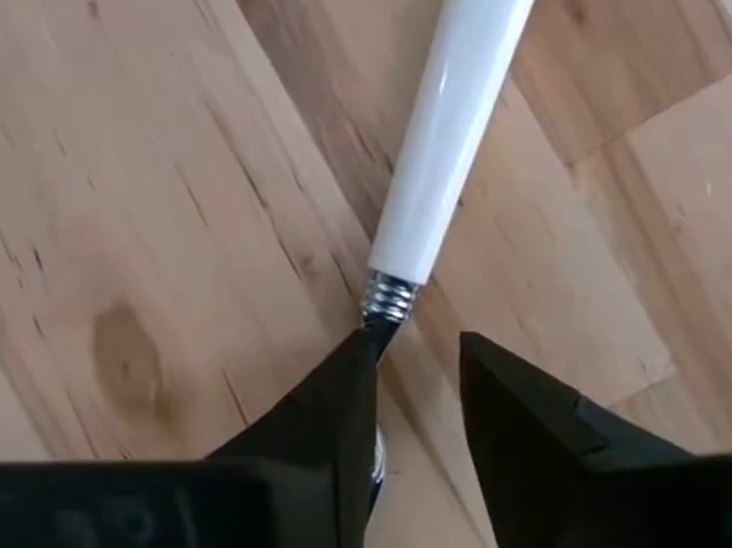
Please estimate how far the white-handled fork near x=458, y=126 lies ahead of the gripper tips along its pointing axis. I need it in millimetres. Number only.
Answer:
10
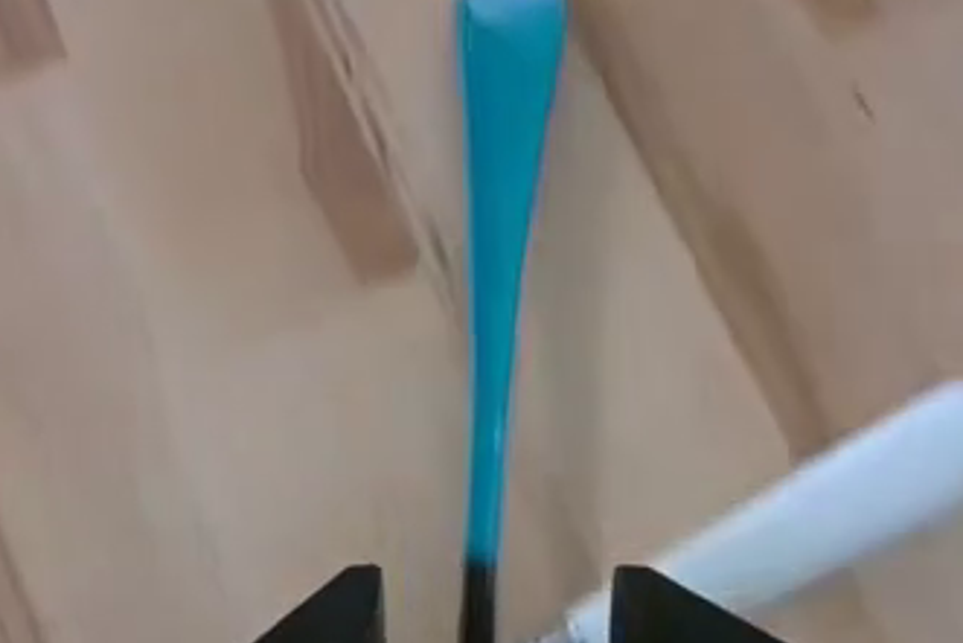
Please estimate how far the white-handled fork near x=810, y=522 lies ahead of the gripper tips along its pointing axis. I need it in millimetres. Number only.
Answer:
36
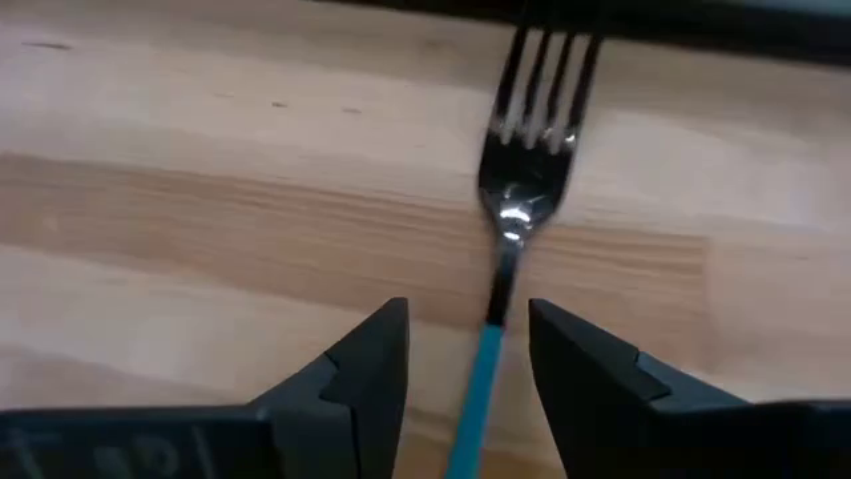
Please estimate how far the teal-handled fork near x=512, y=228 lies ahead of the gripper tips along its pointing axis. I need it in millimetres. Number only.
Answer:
19
